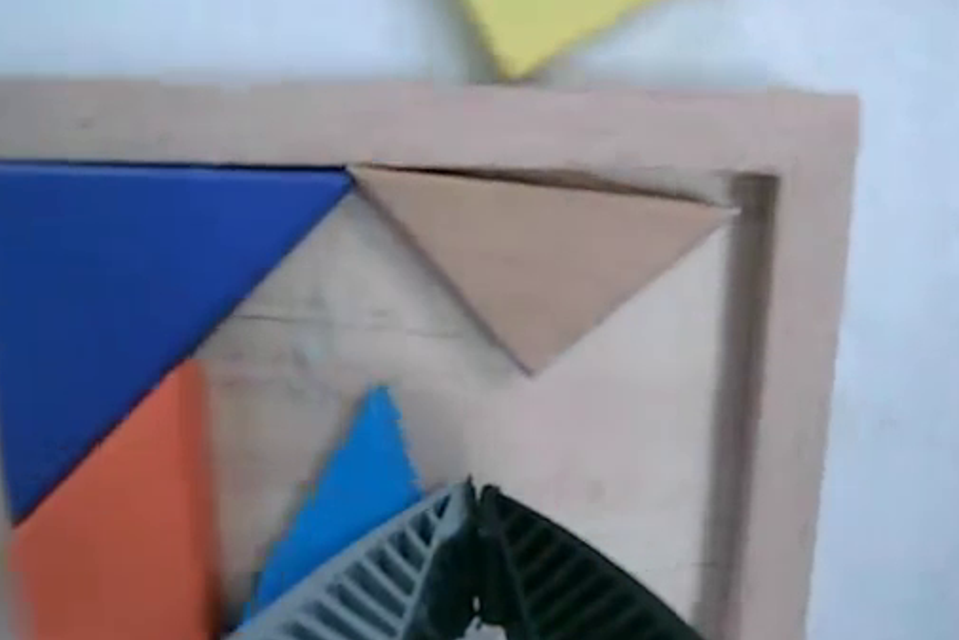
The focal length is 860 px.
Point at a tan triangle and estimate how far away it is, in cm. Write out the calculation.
Position in the image: (534, 255)
Opposite edges: (525, 368), (542, 185)
Size in the image = sqrt((542 - 525)^2 + (368 - 185)^2) = 184 px
True size ≈ 2.3 cm
Distance from the camera = focal length * true size / size in the image = 860 * 2.3 / 184 = 10.7 cm
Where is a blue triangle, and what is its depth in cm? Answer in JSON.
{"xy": [107, 283], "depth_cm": 10.7}
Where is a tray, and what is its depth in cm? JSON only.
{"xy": [809, 378], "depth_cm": 11.2}
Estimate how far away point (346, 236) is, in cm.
11.0
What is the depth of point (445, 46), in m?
0.107
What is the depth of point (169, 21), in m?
0.106
